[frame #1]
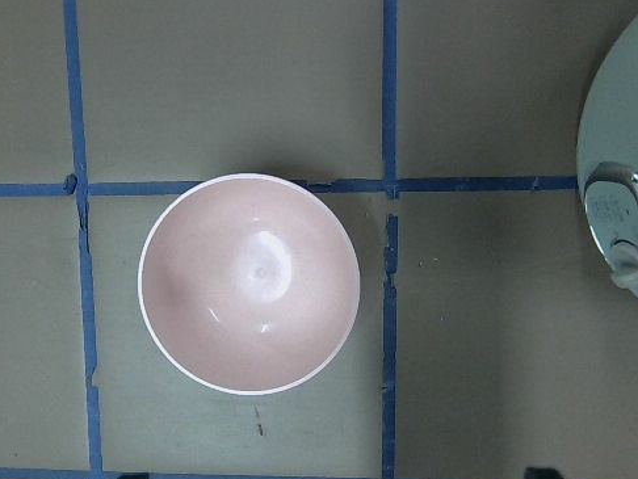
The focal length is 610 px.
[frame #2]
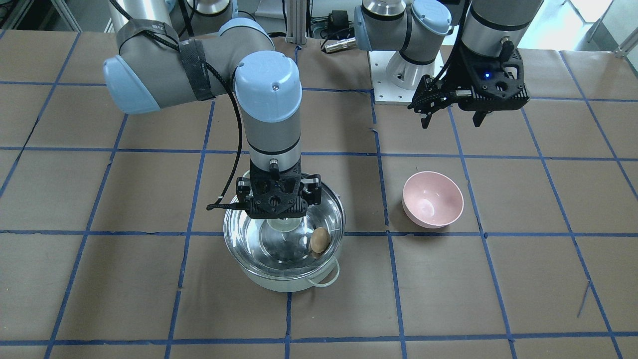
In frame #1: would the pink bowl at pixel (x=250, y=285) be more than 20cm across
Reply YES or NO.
NO
